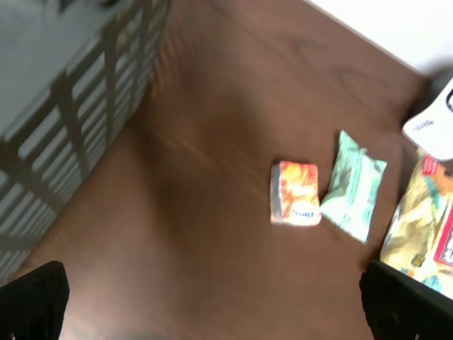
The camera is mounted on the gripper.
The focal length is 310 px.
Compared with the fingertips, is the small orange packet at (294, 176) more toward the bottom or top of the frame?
top
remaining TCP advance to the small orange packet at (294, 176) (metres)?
around 0.260 metres
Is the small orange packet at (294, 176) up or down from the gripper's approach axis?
down
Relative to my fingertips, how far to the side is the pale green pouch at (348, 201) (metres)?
right: 0.167 metres
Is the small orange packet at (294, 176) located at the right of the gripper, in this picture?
yes
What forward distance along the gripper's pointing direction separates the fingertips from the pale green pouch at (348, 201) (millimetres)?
around 247 millimetres
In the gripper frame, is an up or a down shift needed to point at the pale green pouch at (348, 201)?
down
